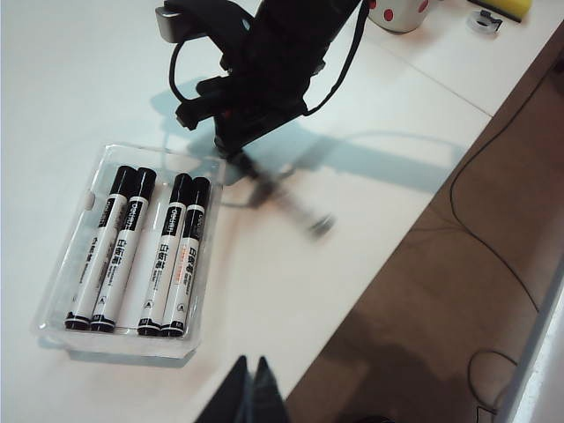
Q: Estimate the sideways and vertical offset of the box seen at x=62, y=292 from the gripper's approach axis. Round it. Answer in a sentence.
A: It's 15 centimetres left and 11 centimetres down.
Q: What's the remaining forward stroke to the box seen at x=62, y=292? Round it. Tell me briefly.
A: About 15 centimetres along the axis.
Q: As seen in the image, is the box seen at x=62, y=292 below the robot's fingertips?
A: No.
